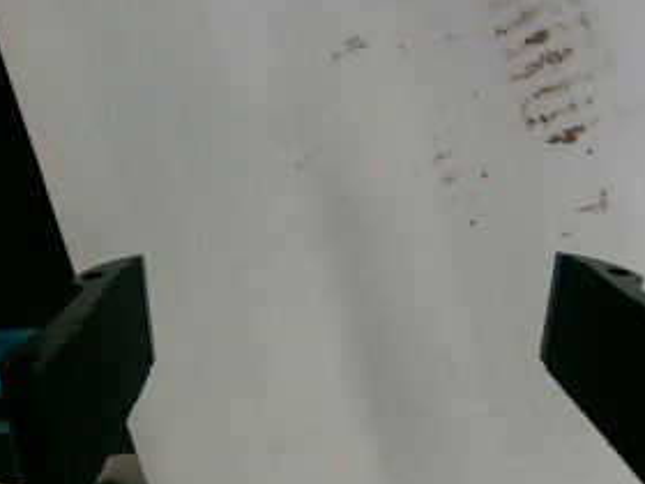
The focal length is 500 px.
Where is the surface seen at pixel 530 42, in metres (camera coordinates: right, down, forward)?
(0.092, -0.089, 0.228)

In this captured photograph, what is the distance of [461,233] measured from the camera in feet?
0.757

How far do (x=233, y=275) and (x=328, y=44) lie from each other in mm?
115

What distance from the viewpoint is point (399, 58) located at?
0.756 feet

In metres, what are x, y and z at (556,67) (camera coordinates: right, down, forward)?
(0.103, -0.077, 0.228)

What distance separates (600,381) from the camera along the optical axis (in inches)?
3.48

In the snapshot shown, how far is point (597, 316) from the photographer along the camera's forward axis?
89 mm

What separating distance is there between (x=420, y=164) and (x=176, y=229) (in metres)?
0.118

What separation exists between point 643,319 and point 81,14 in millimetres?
257

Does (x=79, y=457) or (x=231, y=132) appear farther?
(x=231, y=132)

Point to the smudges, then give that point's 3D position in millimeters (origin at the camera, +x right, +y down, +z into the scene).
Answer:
(542,79), at (97, -72, 229)

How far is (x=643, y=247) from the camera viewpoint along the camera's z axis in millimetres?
229

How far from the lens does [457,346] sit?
23.1 cm

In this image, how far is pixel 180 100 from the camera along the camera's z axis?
0.768ft

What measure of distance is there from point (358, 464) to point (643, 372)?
18.0 centimetres

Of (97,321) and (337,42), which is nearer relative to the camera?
(97,321)

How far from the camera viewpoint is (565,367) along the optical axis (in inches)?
3.87

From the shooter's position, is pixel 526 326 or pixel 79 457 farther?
pixel 526 326
